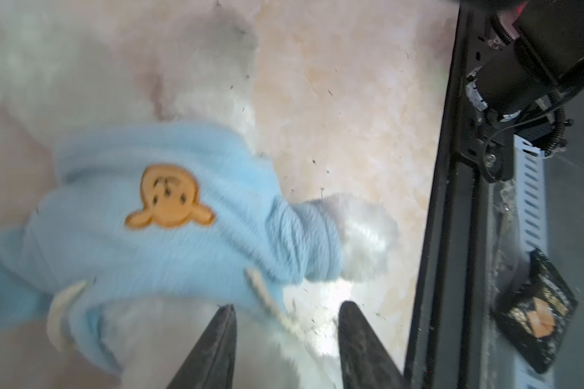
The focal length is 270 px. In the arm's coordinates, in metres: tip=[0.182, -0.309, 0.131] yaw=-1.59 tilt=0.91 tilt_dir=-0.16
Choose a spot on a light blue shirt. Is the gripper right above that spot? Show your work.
Light blue shirt: at (75, 244)
Where the gripper would land: (252, 311)
Error right in the picture: about -0.089 m
Error up in the picture: about 0.028 m
Picture right, in the arm's axes = (cos(yaw), sin(yaw)) = (cos(-1.59), sin(-1.59)) = (-0.019, -1.000)
Picture up, in the arm's axes = (-sin(yaw), cos(yaw)) = (1.000, -0.019)
Move = error right * picture right + error up * picture up = -0.089 * (-0.019, -1.000) + 0.028 * (1.000, -0.019) = (0.030, 0.088) m
Goal = tip + move = (0.182, -0.309) + (0.030, 0.088) = (0.212, -0.221) m
Length of the move = sqrt(0.030^2 + 0.088^2) = 0.093 m
Lined up (within 0.02 m)? 0.093 >= 0.02, so no
